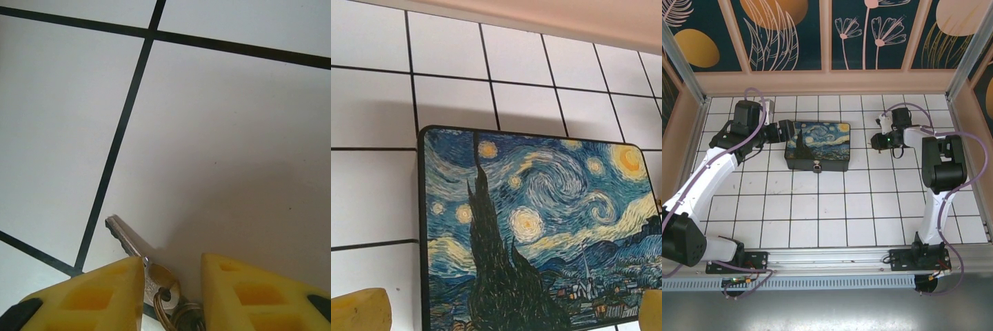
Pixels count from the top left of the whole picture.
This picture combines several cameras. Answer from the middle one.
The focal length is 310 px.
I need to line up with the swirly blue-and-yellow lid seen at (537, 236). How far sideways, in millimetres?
Roughly 20 millimetres right for the swirly blue-and-yellow lid seen at (537, 236).
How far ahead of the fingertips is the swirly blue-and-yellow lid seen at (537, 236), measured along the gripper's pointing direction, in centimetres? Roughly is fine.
15 centimetres along the approach axis.
